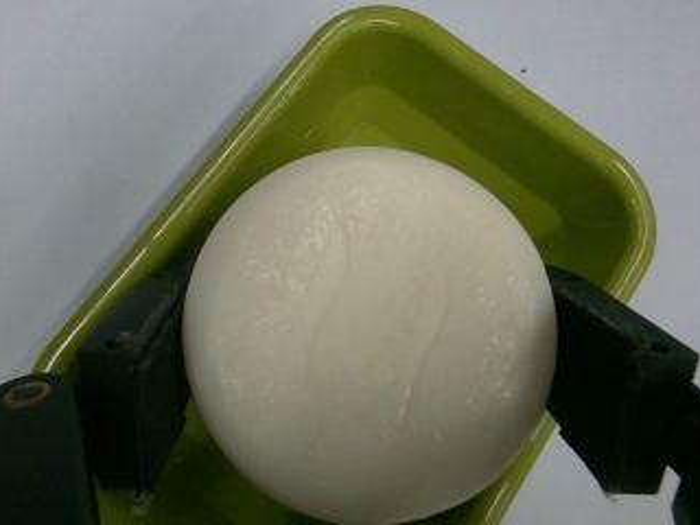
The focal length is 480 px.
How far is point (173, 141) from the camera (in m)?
0.144
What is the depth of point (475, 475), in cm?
7.2
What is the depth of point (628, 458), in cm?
6.9
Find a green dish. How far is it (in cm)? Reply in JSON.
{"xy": [386, 84], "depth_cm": 13.0}
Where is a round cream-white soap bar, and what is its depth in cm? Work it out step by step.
Pixel: (370, 327)
Edge pixels: (184, 334), (554, 334)
Apparent size = 554 − 184 = 370 px
Physical size ≈ 6.0 cm
Distance from the camera = focal length × physical size / apparent size = 480 × 6.0 / 370 = 7.8 cm
